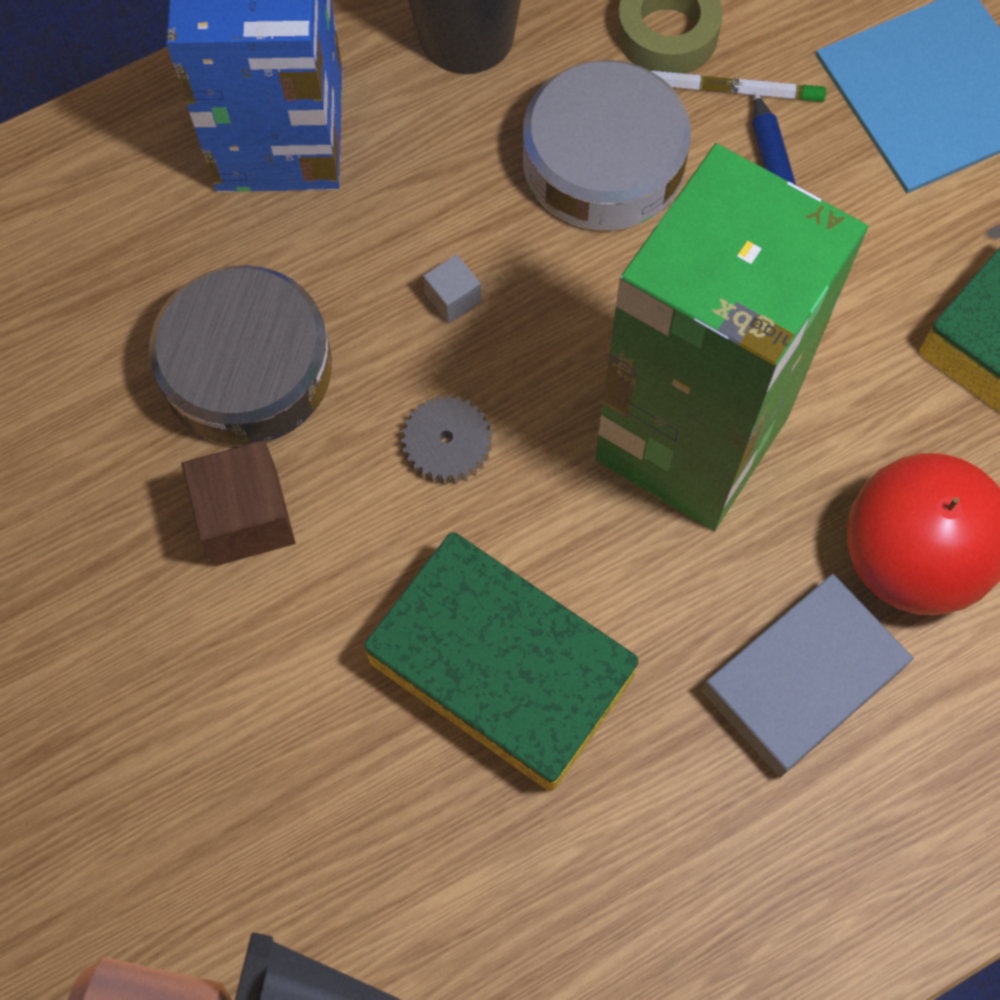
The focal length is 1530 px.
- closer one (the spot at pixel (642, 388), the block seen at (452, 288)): the spot at pixel (642, 388)
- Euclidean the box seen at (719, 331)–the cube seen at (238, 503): 248mm
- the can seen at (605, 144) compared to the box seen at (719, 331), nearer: the box
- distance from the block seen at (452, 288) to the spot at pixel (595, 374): 83mm
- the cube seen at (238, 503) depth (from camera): 699mm
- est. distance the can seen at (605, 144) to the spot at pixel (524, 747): 306mm
